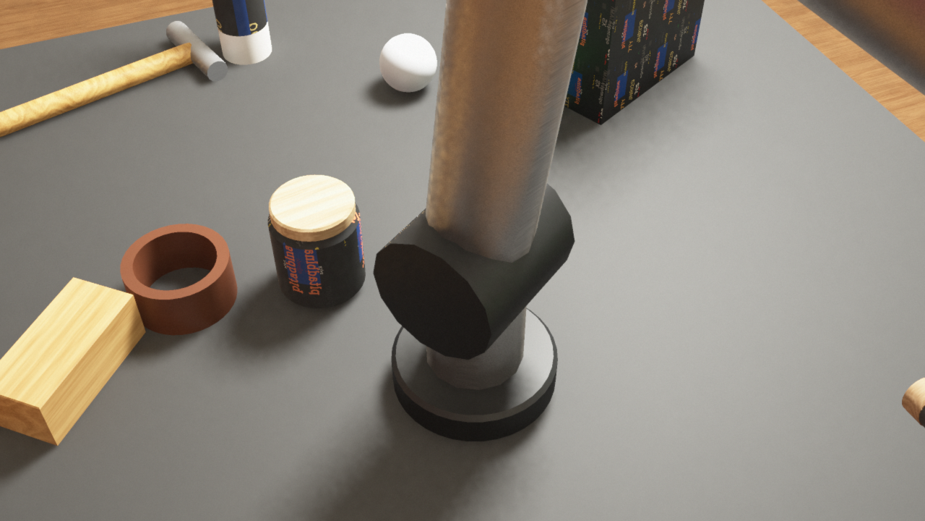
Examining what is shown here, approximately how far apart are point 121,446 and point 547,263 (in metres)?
0.387

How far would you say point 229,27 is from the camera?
3.935 feet

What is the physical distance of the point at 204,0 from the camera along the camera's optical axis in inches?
97.93

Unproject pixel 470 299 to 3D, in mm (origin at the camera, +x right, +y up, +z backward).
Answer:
(5, -28, -723)

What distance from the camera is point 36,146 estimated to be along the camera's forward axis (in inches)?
44.27

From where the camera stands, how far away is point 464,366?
822mm

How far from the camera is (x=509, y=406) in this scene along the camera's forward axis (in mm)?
829

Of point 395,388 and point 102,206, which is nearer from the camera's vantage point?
point 395,388

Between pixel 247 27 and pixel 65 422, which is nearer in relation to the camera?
pixel 65 422

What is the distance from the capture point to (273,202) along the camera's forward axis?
90.5 centimetres

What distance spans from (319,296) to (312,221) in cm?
8.1

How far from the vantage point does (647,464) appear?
831 millimetres

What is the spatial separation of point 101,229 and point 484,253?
49.0 centimetres

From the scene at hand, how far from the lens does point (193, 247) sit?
971mm

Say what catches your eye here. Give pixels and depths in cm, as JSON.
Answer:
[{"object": "hammer", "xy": [119, 79], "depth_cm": 117.9}, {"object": "jar", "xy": [316, 241], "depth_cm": 89.1}]

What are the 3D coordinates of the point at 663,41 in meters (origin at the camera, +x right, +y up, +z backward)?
(0.231, 0.251, -1.164)

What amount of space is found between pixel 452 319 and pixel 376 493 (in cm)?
16.6
